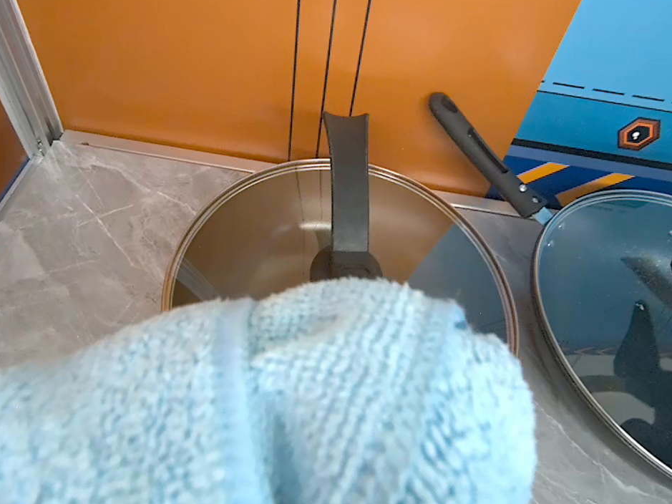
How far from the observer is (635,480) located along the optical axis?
0.460 metres

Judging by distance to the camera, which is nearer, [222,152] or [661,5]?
[661,5]

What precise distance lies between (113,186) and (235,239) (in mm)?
209

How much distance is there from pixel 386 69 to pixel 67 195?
40.4 centimetres

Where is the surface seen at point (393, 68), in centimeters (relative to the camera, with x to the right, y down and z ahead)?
(6.3, -19.6, 54.5)

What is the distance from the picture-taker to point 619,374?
0.514m

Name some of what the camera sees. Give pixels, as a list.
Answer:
- cloth (237,466)

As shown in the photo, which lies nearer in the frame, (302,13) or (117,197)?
(302,13)

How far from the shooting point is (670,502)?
453 millimetres

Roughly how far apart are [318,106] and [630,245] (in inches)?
15.50

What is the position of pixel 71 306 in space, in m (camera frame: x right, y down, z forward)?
(-0.274, 0.052, 0.485)

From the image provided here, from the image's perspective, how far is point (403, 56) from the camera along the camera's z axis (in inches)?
20.97

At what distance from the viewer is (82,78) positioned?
592 mm

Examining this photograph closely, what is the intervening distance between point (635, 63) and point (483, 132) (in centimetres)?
16.4

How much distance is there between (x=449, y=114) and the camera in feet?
1.806

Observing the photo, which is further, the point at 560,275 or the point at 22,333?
the point at 560,275

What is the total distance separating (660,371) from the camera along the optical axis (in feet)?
1.709

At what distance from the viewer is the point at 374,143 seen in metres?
0.626
